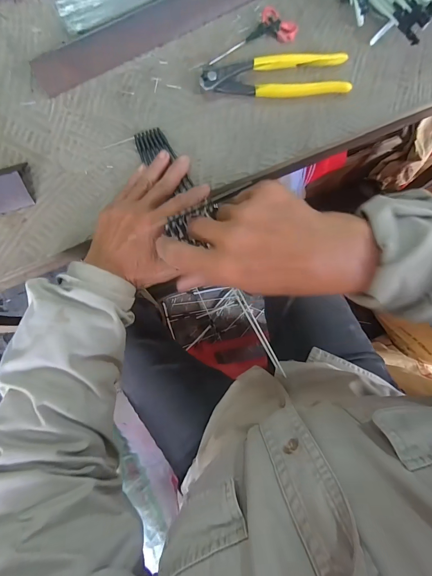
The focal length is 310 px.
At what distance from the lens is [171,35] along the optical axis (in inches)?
14.15

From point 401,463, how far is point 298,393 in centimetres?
19.4

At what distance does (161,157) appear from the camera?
322 millimetres

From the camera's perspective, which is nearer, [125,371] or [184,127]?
[184,127]

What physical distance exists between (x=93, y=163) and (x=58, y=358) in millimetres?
218

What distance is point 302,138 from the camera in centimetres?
33.9

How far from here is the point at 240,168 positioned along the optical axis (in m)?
0.334

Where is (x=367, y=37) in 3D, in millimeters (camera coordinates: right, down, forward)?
(176, -292, 356)

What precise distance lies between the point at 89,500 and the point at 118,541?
1.39 inches

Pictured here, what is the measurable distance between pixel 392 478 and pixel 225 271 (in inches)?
6.03

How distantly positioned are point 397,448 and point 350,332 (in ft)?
1.103

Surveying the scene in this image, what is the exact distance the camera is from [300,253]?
7.52 inches

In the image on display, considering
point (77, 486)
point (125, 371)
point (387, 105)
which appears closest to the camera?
point (77, 486)

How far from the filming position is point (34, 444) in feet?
0.722

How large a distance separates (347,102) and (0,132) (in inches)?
15.53

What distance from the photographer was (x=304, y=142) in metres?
0.338

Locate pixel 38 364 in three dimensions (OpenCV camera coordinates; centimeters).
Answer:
(-13.7, 5.9, 23.6)

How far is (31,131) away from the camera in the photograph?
34.4 cm

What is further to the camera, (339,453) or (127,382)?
(127,382)

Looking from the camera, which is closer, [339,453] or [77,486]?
[339,453]

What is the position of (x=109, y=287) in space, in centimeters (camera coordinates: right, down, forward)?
(-9.5, -0.1, 27.4)

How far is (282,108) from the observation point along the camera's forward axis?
0.347 m

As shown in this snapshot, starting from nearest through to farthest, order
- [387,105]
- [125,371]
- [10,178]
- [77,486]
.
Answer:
[77,486]
[10,178]
[387,105]
[125,371]
